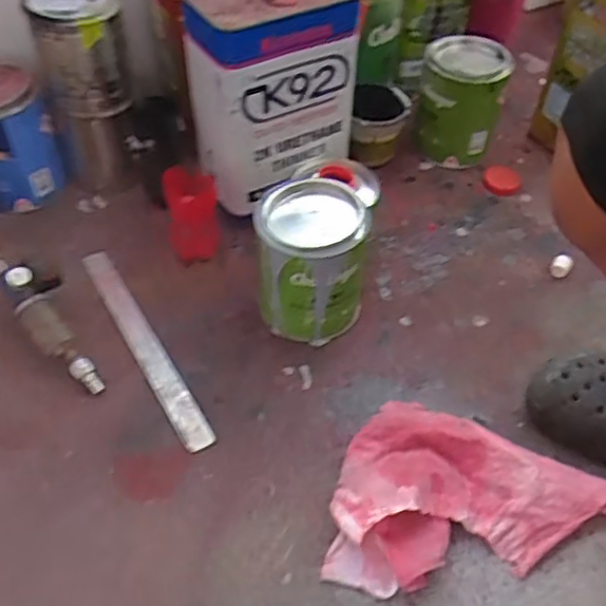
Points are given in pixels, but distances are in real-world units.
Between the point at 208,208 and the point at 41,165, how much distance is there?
8.83 inches

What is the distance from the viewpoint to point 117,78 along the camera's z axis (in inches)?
31.10

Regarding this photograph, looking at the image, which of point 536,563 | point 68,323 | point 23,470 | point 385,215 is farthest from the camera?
point 385,215

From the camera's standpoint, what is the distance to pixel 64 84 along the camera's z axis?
770 millimetres

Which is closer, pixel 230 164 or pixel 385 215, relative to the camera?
pixel 230 164

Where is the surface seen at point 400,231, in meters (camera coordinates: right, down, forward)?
(0.119, -0.087, 0.835)

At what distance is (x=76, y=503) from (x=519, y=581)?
1.248ft

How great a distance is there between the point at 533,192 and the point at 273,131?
35.6 cm

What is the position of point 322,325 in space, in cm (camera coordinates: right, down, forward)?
(2.0, 2.3, 70.0)

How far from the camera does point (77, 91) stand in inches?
30.61

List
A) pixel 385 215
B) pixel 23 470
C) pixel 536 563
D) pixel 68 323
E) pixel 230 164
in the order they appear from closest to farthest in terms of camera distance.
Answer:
pixel 536 563 → pixel 23 470 → pixel 68 323 → pixel 230 164 → pixel 385 215

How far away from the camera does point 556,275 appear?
0.79 meters

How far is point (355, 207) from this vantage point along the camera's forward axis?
2.204 ft

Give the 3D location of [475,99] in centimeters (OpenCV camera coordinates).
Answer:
(22.1, -25.9, 87.3)

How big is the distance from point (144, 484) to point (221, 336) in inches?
7.04

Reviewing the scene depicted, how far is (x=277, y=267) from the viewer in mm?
658

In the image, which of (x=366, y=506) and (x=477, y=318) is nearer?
(x=366, y=506)

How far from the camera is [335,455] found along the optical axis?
63.2 centimetres

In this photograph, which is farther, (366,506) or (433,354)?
(433,354)

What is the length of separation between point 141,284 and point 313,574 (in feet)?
1.20

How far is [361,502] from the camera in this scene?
0.57 metres

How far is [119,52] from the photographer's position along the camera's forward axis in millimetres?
812

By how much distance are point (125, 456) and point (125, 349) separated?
127 millimetres
